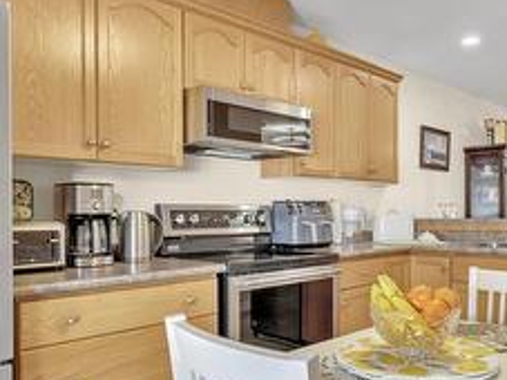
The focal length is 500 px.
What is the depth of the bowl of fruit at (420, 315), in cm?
124.8
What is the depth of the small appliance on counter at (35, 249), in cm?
197.8
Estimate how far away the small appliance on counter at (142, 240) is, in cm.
236.1
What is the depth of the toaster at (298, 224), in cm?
313.1
